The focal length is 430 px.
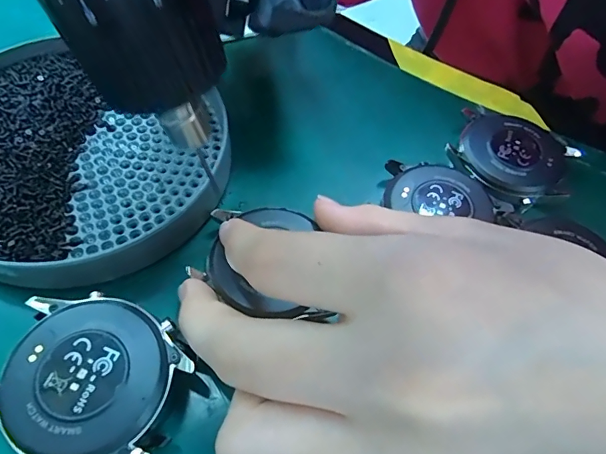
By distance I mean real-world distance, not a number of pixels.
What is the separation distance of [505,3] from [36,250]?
0.29m

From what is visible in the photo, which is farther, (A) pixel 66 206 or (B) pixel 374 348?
(A) pixel 66 206

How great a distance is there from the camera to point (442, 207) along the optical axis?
0.551ft

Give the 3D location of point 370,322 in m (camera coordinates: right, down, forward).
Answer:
(0.014, 0.020, 0.090)

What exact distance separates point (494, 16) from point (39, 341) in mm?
312

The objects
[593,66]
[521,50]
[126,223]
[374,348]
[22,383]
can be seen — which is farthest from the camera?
[521,50]

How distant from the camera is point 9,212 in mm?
150

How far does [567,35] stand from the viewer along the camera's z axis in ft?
0.74

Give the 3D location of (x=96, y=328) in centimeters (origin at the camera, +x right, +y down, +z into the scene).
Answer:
(-6.0, 2.9, 12.6)

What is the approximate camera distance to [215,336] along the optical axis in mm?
110

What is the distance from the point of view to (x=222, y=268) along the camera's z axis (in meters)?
0.15

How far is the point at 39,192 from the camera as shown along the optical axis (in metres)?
0.16

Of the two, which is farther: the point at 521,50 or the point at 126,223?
the point at 521,50

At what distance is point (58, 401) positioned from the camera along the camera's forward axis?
115mm

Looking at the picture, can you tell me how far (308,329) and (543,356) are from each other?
1.98 inches

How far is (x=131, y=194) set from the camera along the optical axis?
0.548ft

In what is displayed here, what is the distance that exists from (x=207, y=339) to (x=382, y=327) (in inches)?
1.88

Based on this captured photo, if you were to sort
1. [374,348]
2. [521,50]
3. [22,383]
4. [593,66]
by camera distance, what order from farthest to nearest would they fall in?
[521,50] → [593,66] → [22,383] → [374,348]

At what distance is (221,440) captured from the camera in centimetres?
10.0

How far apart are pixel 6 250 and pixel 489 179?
0.18 meters

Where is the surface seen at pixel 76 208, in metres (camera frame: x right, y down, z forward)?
(-0.083, -0.007, 0.162)

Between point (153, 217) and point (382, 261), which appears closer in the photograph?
point (382, 261)

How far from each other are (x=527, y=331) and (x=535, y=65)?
0.27m
